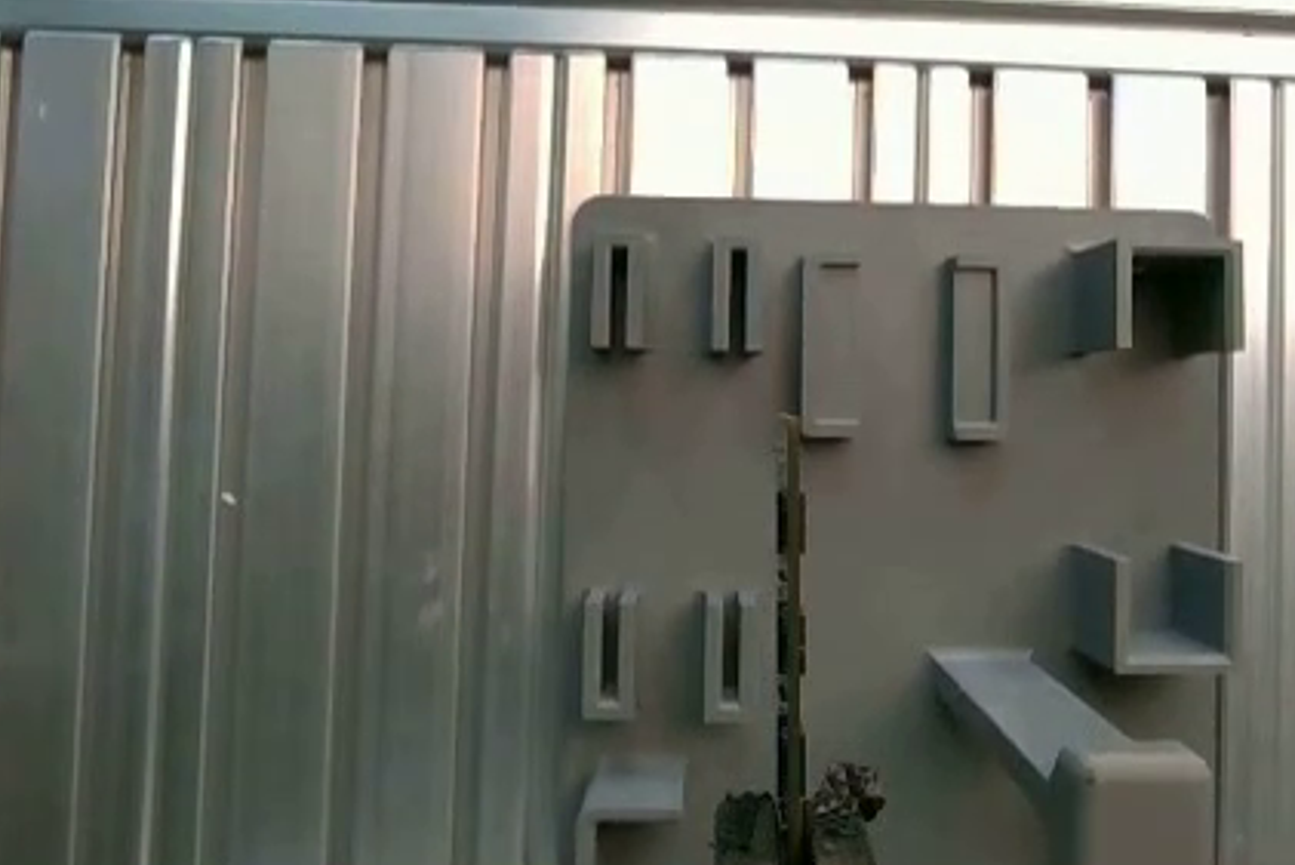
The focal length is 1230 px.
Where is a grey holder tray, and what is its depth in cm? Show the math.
Pixel: (899, 506)
Edges: (561, 553), (1231, 560)
Size in pixels = √((1231 − 561)² + (560 − 553)²) = 670 px
Real size ≈ 19.9 cm
Distance from the camera = focal length × real size / size in pixels = 1230 × 19.9 / 670 = 36.5 cm
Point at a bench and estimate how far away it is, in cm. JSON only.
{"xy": [284, 506], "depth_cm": 38.3}
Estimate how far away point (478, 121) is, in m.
0.391
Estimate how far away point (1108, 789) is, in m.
0.245
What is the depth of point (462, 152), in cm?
39.1
